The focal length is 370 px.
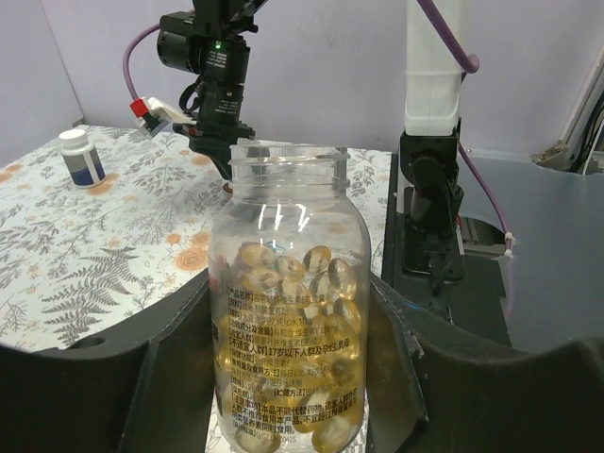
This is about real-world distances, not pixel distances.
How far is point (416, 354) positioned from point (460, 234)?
0.480 m

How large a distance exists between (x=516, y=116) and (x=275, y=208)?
0.724 meters

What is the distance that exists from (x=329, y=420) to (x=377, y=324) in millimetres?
31

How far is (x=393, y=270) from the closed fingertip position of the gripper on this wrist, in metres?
0.327

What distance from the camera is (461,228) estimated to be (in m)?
0.517

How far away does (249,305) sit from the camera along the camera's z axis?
10.0 cm

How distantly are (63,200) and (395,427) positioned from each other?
2.117ft

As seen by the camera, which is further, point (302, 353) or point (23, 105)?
point (23, 105)

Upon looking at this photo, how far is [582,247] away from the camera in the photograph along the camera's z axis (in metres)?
0.479

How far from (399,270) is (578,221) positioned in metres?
0.296

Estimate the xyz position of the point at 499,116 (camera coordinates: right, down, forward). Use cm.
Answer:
(37.7, -20.8, 67.3)

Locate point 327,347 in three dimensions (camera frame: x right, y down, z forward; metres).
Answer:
(0.009, 0.032, 0.102)

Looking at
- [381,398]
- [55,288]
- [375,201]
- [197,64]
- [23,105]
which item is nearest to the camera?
[381,398]

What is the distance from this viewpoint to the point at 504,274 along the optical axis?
444 millimetres

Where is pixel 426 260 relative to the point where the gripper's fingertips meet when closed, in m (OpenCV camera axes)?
(0.164, 0.020, 0.307)

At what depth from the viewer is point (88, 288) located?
433mm

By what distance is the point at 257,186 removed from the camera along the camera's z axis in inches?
4.14

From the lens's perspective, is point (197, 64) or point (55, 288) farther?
point (197, 64)

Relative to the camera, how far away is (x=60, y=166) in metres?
0.684

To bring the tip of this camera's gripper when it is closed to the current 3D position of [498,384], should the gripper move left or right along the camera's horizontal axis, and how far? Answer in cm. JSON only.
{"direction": "right", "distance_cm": 2.7}

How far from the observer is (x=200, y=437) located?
10.7 centimetres

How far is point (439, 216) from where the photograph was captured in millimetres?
469

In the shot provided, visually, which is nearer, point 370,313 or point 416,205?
point 370,313

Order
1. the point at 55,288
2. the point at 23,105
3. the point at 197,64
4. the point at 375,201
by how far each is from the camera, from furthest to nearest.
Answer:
1. the point at 23,105
2. the point at 375,201
3. the point at 197,64
4. the point at 55,288

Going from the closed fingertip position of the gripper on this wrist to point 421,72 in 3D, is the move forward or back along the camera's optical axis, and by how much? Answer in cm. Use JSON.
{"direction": "forward", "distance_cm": 22.9}

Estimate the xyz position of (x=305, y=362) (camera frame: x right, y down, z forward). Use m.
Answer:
(0.003, 0.036, 0.101)

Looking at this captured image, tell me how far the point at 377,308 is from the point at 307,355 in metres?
0.024
